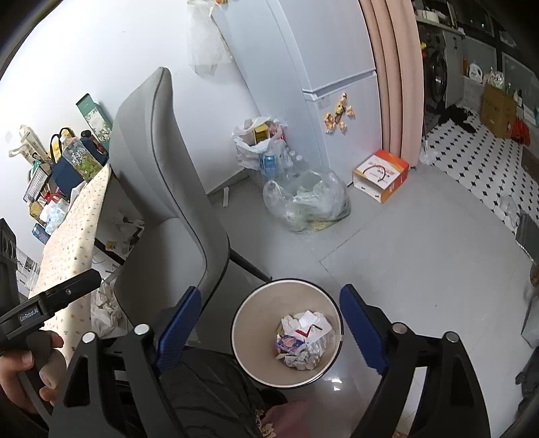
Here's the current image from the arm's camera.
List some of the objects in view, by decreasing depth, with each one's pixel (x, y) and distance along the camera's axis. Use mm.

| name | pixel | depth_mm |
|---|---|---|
| white plastic bag | [248, 156] | 991 |
| orange cardboard box | [379, 176] | 895 |
| clear plastic bag | [312, 200] | 841 |
| gray chair | [183, 244] | 593 |

